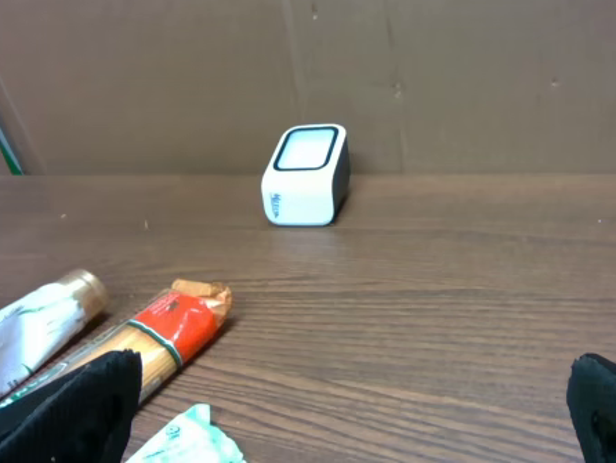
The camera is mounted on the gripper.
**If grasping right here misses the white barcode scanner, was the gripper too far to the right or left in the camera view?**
Right.

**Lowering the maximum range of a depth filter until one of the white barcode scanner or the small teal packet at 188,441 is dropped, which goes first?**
The white barcode scanner.

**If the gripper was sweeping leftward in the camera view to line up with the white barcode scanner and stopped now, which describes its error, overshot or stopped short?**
Stopped short.

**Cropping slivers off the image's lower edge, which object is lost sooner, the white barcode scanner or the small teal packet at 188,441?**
The small teal packet.

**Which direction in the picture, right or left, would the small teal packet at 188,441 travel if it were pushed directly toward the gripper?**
Right.

